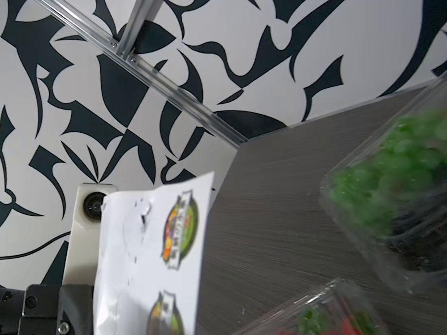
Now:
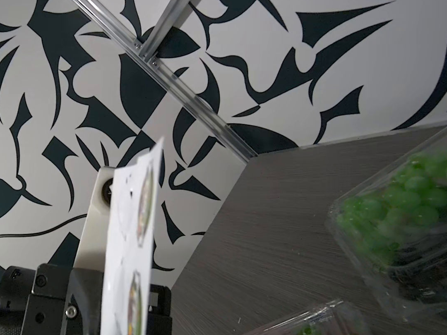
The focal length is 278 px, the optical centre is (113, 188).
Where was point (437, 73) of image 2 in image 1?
[416, 32]
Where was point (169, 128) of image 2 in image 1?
[155, 124]
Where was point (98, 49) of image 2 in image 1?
[75, 53]
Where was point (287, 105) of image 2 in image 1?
[270, 85]
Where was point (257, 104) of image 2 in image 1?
[240, 88]
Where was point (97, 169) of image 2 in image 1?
[85, 176]
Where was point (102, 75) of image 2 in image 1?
[82, 79]
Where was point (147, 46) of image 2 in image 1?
[123, 43]
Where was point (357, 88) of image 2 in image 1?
[338, 59]
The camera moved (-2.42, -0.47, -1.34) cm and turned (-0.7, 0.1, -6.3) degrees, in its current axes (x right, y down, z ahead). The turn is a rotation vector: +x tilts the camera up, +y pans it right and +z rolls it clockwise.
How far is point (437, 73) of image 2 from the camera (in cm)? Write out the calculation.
Same point in image 1: (416, 32)
Lens distortion: small, but non-square pixels can throw off triangulation
Depth by eye ≈ 37.7 cm
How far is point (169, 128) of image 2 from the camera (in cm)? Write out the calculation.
Same point in image 1: (155, 124)
Lens distortion: small
Without the rotation = (155, 124) rotated by (0.7, -0.1, 6.3) degrees = (162, 125)
Shift in x = 162 - 169 = -7 px, too small to triangulate
Depth by eye ≈ 78.6 cm
